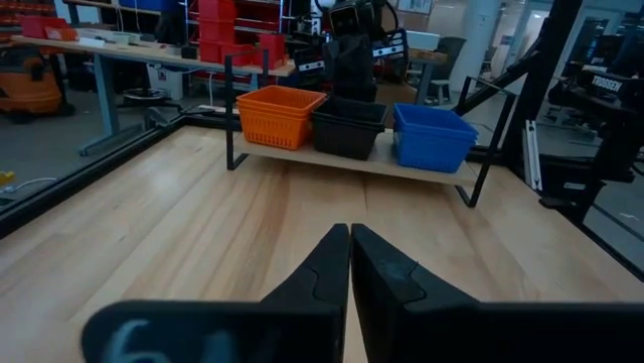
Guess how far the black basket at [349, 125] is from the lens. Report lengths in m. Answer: Maybe 0.496 meters.
